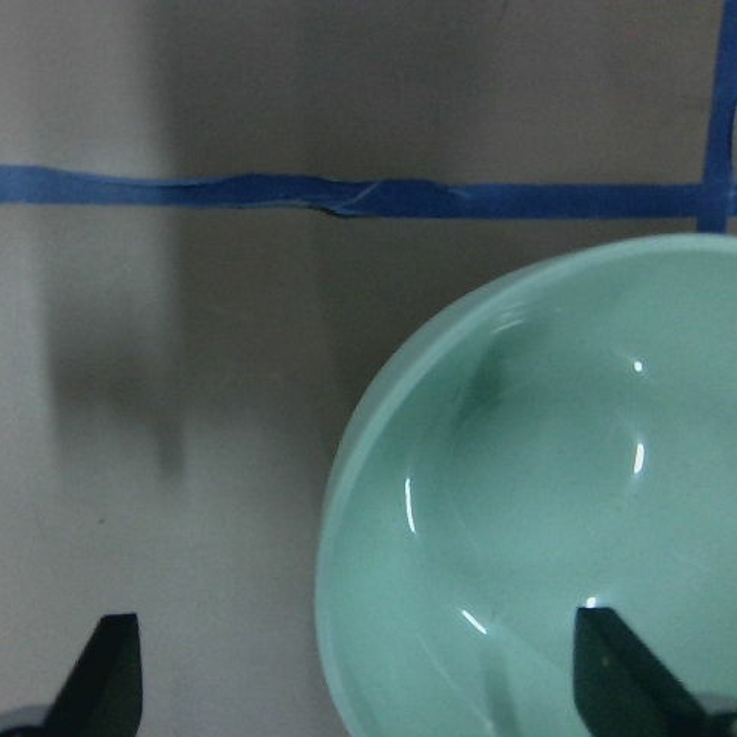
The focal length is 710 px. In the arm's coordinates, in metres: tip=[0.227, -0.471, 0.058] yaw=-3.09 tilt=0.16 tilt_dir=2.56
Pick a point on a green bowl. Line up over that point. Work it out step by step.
Green bowl: at (567, 446)
Where the gripper would land: (343, 601)
Offset right in the picture ≈ 0.077 m
Offset up in the picture ≈ 0.021 m
Picture right, in the arm's axes = (cos(yaw), sin(yaw)) = (cos(-3.09), sin(-3.09)) = (-0.999, -0.052)
Picture up, in the arm's axes = (-sin(yaw), cos(yaw)) = (0.052, -0.999)
Move = offset right × picture right + offset up × picture up = 0.077 × (-0.999, -0.052) + 0.021 × (0.052, -0.999) = (-0.076, -0.025) m
New position = tip + move = (0.227, -0.471) + (-0.076, -0.025) = (0.151, -0.496) m
Length of the move = √((-0.076)² + (-0.025)²) = 0.080 m
Lined up before the move (within 0.02 m)? 0.080 ≥ 0.02, so no
